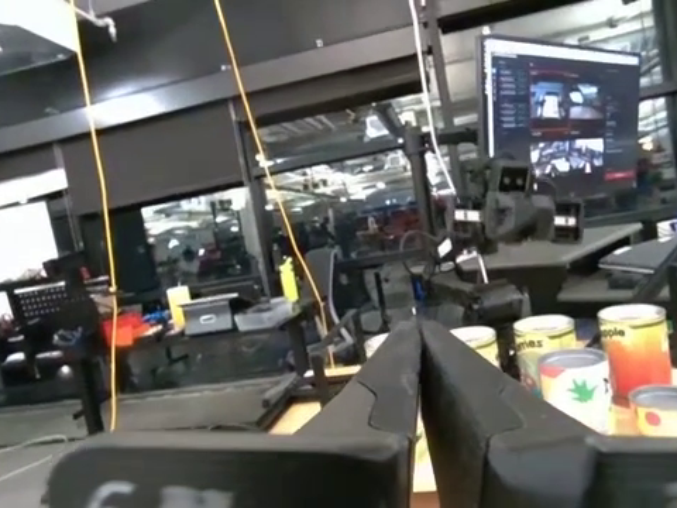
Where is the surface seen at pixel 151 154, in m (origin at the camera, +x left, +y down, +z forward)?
(1.549, -0.829, 3.925)

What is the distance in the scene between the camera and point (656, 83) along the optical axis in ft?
10.521

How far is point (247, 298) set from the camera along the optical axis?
7.426 feet

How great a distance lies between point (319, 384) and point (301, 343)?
1.579m

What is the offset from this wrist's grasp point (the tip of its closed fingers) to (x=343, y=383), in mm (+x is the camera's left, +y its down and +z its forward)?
(8, 222, 747)

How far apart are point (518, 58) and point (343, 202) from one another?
2.768 meters

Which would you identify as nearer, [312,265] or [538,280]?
[538,280]

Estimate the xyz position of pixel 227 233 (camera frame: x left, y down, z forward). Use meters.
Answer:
(0.930, -0.173, 3.955)

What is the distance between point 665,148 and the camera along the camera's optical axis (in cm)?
326.3

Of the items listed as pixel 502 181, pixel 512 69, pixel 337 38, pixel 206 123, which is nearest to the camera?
pixel 502 181

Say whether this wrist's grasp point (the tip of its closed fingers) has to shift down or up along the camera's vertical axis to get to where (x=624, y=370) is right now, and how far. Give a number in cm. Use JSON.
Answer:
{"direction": "down", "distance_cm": 10.7}

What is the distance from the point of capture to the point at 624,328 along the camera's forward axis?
46.7cm

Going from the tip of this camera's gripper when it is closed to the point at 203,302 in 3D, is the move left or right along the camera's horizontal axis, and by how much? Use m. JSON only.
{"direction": "left", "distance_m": 0.655}

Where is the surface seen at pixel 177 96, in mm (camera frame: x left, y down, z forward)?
(1283, -1258, 3753)

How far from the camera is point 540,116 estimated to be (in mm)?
1058

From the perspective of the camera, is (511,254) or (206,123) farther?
(206,123)

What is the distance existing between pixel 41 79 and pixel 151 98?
0.970 metres

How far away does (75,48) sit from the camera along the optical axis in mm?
3724

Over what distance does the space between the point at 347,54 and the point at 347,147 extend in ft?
2.315

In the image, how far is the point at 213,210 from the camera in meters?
3.964

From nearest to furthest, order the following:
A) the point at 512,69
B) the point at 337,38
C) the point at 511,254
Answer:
the point at 512,69, the point at 511,254, the point at 337,38

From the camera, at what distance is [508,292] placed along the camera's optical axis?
73.9cm

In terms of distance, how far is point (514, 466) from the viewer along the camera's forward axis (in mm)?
49

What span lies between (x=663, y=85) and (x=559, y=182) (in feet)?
9.752

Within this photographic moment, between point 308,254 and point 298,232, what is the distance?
15.87 inches

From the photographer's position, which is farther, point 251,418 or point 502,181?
point 251,418

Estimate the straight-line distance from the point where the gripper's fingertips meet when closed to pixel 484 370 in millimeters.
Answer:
33
